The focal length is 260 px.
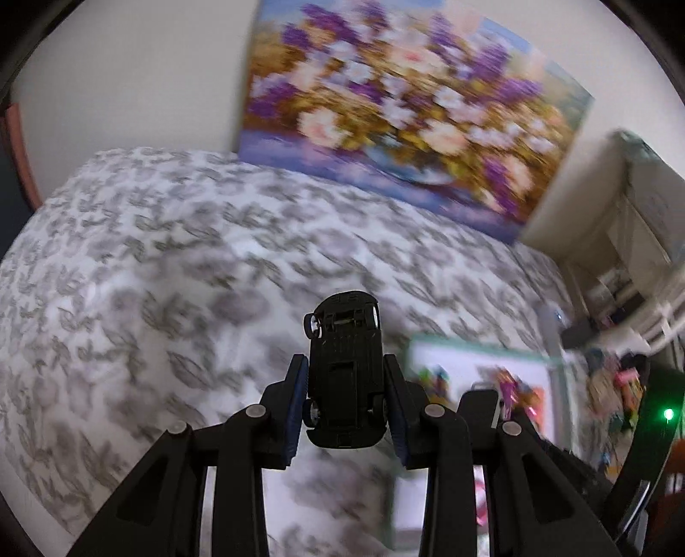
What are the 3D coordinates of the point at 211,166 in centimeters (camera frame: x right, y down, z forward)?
(-24.7, -24.2, 41.3)

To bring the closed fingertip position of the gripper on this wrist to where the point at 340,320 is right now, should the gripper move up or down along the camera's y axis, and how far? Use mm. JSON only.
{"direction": "up", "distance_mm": 23}

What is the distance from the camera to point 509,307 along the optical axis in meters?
0.37

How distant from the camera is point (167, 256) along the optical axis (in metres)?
0.29

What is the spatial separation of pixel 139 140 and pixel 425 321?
75.0 cm

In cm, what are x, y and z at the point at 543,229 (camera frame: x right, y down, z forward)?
(49.0, -15.7, 48.3)

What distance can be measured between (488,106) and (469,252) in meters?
0.26

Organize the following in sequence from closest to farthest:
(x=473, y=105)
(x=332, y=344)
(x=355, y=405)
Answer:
(x=355, y=405), (x=332, y=344), (x=473, y=105)

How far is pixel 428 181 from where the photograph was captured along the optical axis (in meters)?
0.42

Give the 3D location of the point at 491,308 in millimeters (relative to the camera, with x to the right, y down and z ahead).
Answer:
(233, 22, 361)

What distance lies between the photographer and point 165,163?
40.1 centimetres

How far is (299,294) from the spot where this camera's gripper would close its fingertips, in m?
0.18

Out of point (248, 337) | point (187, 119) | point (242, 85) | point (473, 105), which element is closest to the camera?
point (248, 337)

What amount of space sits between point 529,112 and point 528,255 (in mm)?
316

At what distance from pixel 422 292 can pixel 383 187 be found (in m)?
0.22

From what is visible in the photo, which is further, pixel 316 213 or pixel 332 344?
pixel 316 213

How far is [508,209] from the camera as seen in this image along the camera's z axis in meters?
0.42

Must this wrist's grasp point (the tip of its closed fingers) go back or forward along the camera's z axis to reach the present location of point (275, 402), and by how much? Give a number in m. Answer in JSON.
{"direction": "back", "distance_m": 0.047}

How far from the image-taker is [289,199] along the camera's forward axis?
15.58 inches

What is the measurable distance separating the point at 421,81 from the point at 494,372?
1.447 feet

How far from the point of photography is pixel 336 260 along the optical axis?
34.5 cm

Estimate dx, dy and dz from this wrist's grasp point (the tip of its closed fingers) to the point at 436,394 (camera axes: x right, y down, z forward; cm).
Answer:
(9.3, 6.2, 10.0)

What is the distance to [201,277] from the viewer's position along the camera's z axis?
0.29 metres

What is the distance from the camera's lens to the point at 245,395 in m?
0.23

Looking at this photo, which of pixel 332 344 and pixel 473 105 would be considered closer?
pixel 332 344

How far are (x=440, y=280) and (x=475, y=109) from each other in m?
0.29
